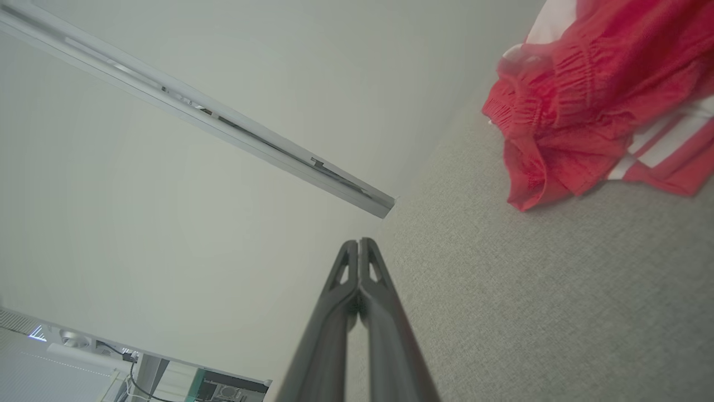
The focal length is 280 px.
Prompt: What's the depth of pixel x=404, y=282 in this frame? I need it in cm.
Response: Pixel x=404, y=282 is at a depth of 31.5 centimetres.

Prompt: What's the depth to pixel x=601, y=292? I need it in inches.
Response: The estimated depth of pixel x=601, y=292 from the camera is 5.8 inches.

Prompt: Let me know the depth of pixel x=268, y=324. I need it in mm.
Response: The camera sees pixel x=268, y=324 at a depth of 997 millimetres.

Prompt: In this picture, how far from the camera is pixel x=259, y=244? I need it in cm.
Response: The distance between the lens and pixel x=259, y=244 is 82.5 centimetres.

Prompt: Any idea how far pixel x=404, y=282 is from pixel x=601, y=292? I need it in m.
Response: A straight line from pixel x=404, y=282 to pixel x=601, y=292 would be 0.190 metres long.

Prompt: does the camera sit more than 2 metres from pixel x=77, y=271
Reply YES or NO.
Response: NO

